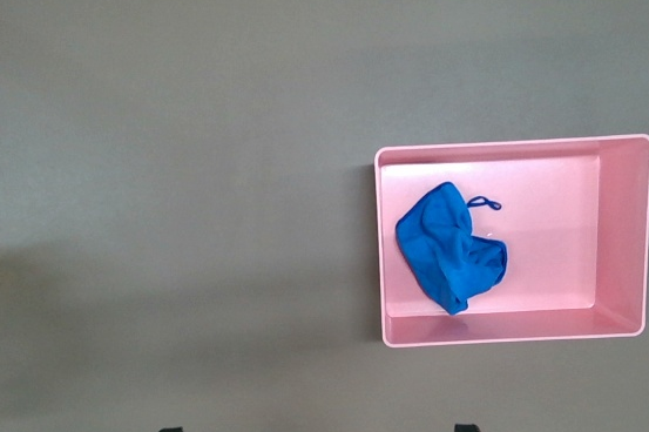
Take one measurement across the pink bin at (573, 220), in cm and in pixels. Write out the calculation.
Physical span ≈ 33.0 cm
Edge pixels: (379, 247), (648, 234)
Apparent span = sqrt((648 - 379)^2 + (247 - 234)^2) = 269 px
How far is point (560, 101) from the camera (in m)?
0.601
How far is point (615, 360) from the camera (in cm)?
66.0
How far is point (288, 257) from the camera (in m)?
0.646
